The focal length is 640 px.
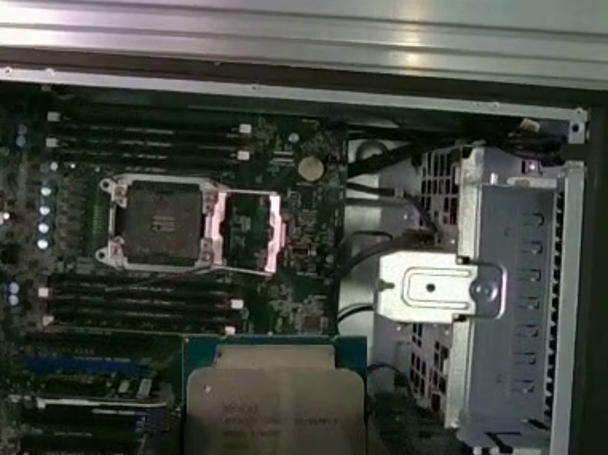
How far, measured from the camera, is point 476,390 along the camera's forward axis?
45.4 cm

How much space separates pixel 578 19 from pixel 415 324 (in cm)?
30.0

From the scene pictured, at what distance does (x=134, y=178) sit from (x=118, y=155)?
0.86 inches

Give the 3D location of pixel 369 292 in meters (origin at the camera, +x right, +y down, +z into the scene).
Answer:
(0.053, 0.053, 0.535)

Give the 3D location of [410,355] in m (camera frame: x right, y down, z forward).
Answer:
(0.086, 0.103, 0.535)

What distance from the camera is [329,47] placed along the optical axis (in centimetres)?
53.3

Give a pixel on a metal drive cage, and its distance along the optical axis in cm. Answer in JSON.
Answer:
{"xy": [517, 291], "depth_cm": 45.4}

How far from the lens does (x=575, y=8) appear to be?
22.13 inches

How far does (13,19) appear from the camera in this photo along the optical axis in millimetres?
490

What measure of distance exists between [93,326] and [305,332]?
16.9 centimetres

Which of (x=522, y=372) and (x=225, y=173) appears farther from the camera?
(x=225, y=173)

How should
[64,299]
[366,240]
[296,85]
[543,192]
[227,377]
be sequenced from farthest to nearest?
1. [366,240]
2. [64,299]
3. [543,192]
4. [296,85]
5. [227,377]

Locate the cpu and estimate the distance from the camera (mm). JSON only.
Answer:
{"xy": [275, 447], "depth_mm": 154}

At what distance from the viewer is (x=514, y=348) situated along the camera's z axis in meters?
0.456

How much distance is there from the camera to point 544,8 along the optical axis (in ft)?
1.831

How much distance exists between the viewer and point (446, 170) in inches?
18.72

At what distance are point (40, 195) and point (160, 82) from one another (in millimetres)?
195

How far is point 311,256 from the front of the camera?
1.690 feet

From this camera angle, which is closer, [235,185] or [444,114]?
[444,114]
